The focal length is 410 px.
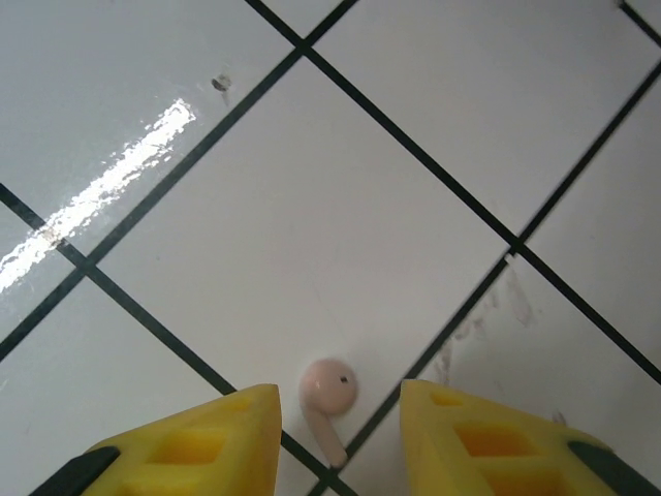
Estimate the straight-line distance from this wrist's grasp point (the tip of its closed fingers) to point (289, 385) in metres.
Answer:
0.039

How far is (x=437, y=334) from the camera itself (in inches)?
5.34

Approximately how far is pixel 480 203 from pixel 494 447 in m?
0.090

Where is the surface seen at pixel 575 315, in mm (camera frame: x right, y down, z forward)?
(86, 22, 142)

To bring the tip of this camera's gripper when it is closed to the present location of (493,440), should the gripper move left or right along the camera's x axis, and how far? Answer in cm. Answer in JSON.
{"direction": "right", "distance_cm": 2.6}

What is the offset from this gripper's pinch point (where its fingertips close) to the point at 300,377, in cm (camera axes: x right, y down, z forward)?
(-1.2, 0.5, 3.6)

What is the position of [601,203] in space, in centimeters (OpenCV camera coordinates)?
(9.9, -1.8, 14.7)

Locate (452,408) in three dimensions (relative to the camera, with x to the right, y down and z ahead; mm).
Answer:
(22, 29, 74)

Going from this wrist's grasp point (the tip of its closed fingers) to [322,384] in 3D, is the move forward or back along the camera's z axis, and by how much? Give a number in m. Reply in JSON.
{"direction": "forward", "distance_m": 0.035}

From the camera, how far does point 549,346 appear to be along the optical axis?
0.460ft

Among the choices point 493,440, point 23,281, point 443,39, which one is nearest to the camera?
point 493,440

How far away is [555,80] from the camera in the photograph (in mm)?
148

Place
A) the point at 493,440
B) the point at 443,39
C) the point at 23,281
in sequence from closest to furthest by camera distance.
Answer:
the point at 493,440, the point at 23,281, the point at 443,39

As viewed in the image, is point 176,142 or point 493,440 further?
point 176,142

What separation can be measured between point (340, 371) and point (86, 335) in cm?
7.8

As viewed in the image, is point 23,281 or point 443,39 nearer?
point 23,281

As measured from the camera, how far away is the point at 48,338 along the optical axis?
0.397ft

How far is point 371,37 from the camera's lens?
0.462ft

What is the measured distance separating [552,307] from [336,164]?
9.0 cm

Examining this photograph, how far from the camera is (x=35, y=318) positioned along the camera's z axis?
12.1 centimetres

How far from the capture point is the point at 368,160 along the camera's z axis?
13.7cm

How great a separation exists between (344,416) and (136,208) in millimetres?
93

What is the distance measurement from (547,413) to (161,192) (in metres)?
0.148

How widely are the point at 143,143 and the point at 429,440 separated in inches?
4.64

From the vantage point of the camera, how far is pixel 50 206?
0.124 meters

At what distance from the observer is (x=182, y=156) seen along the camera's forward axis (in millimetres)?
130
